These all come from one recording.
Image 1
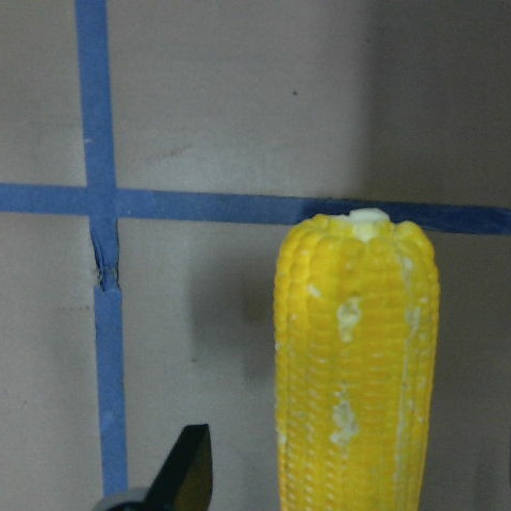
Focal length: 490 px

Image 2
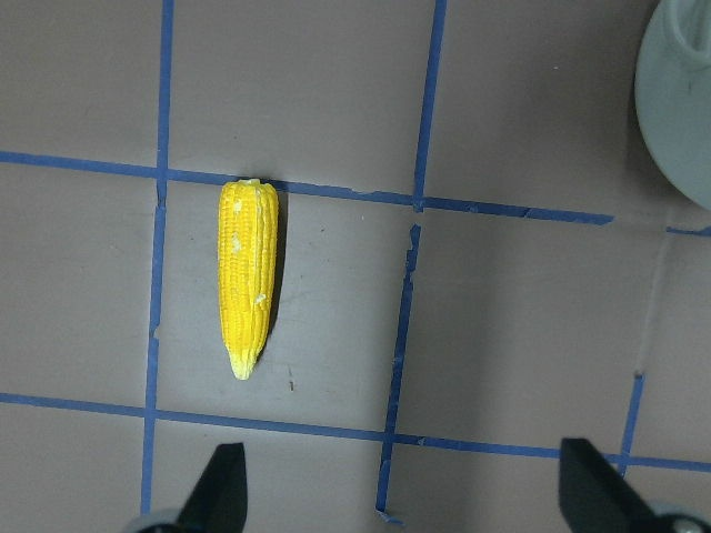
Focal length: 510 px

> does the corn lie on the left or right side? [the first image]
Right
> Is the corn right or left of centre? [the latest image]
Left
